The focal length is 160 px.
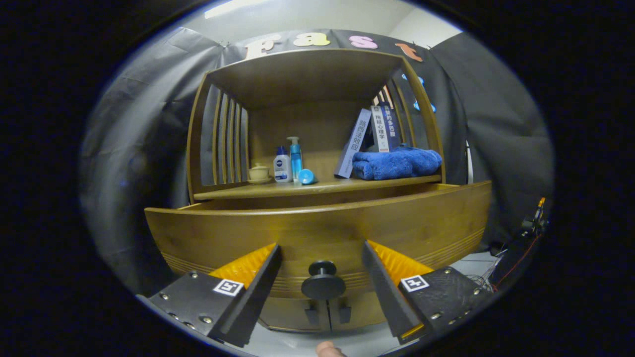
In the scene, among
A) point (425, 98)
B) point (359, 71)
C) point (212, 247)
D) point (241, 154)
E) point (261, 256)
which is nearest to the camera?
point (261, 256)

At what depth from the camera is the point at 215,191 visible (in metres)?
0.34

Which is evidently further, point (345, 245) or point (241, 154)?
point (241, 154)

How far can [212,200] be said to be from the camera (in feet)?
0.93

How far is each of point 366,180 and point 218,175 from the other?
38.5cm

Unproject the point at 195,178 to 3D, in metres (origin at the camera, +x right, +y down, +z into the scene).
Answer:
(-0.280, -0.016, 0.282)

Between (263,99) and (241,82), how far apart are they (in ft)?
0.54

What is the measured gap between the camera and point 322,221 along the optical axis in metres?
0.15

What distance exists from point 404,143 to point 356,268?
40.4 cm

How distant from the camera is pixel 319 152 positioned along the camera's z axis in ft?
2.07

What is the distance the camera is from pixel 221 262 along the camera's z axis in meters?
0.15

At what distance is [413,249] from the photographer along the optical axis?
15.6 cm

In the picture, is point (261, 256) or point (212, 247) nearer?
point (261, 256)

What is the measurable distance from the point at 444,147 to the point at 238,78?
1.02 meters

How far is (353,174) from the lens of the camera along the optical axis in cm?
47.7

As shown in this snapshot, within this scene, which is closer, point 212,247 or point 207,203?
point 212,247

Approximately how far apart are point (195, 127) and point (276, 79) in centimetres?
30.0

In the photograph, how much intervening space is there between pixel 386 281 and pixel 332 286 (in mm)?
51

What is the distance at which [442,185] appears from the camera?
243 mm

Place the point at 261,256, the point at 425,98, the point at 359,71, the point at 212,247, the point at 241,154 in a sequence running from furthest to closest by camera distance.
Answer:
the point at 241,154
the point at 359,71
the point at 425,98
the point at 212,247
the point at 261,256

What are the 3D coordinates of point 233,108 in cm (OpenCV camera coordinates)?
(-31.3, -31.2, 45.2)

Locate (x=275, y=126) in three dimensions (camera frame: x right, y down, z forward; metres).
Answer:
(-0.194, -0.281, 0.615)

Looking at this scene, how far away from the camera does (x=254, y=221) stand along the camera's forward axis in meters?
0.15
